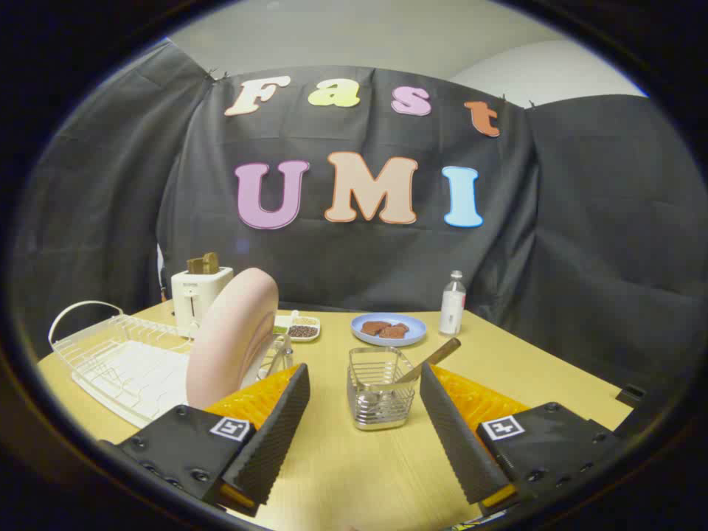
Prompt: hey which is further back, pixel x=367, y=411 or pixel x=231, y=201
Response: Pixel x=231, y=201

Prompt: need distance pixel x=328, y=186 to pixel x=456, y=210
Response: Approximately 537 millimetres

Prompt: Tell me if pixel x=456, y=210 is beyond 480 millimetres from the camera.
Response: Yes

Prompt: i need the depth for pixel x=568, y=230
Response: Approximately 733 millimetres

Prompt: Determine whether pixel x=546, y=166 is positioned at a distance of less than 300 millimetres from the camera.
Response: No

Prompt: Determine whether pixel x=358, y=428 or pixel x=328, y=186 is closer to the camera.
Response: Pixel x=358, y=428

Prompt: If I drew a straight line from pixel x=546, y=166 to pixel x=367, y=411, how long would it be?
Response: Approximately 1389 millimetres

